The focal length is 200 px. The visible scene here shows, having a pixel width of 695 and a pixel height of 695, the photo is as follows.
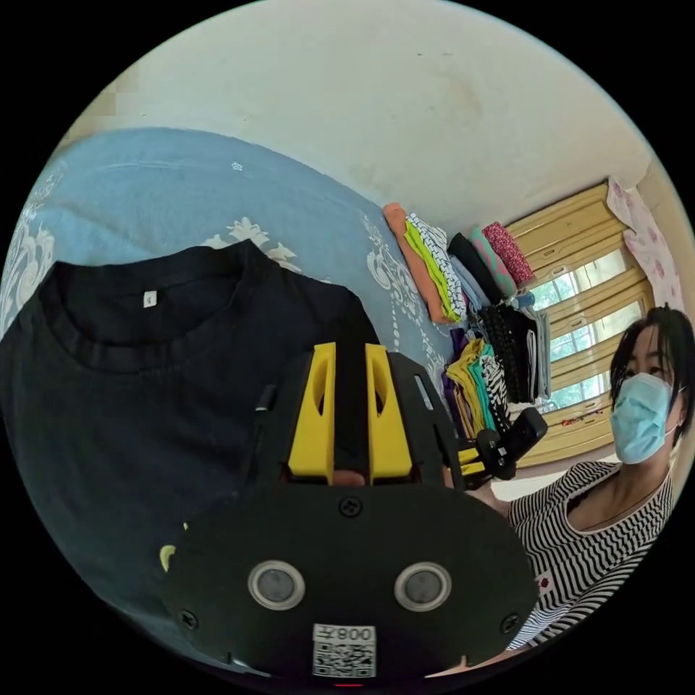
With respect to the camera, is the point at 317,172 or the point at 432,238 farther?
the point at 432,238

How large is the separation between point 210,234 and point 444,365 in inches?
29.80

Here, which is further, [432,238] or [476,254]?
[476,254]

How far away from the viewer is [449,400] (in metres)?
0.62

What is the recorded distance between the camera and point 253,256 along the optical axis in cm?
24.0

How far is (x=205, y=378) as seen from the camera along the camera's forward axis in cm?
18.5

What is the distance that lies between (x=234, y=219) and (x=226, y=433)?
0.32 m

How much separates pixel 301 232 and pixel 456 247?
1.12 meters

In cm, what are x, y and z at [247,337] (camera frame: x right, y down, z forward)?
(-12.8, -1.8, 23.0)

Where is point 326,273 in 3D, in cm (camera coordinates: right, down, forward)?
(-5.0, -15.9, 39.1)

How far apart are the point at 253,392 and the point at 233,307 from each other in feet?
0.35

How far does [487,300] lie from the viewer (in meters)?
1.09

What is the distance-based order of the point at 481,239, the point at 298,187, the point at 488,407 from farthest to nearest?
the point at 481,239 → the point at 488,407 → the point at 298,187

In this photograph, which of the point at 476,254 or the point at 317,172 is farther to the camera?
the point at 476,254

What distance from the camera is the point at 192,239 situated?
20.5 centimetres

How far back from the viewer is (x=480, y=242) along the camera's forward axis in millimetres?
977

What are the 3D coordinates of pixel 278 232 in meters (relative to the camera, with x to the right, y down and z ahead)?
(-0.136, -0.221, 0.325)

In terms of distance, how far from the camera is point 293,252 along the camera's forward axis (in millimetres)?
341

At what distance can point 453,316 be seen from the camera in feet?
2.24

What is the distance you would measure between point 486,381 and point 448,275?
0.41 m

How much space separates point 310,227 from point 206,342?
341 millimetres

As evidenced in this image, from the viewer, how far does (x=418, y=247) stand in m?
0.69

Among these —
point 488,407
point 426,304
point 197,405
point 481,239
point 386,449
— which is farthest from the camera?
point 481,239
